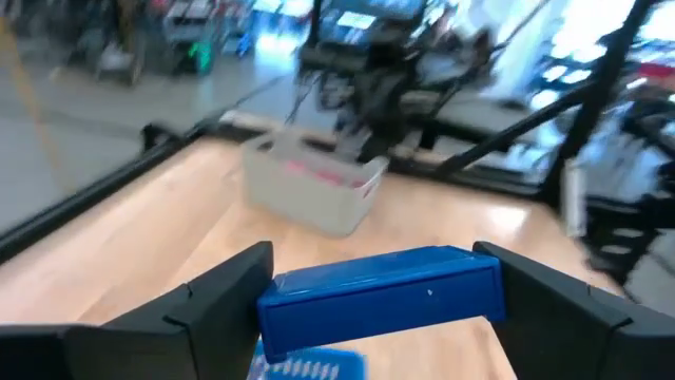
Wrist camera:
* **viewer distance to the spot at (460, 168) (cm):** 71
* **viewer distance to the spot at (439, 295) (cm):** 8
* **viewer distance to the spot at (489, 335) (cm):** 37
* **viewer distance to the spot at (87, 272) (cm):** 35
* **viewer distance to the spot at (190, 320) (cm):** 6
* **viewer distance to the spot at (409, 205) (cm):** 60
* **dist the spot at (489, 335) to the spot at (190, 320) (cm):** 38
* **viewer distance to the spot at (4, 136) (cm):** 215
